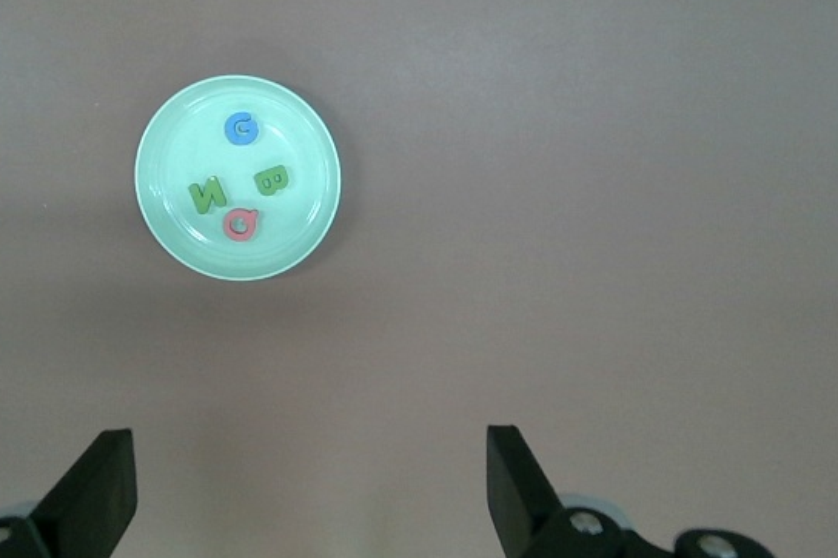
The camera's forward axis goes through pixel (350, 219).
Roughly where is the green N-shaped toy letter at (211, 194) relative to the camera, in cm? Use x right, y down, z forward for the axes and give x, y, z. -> [-13.8, -2.5, 59.3]
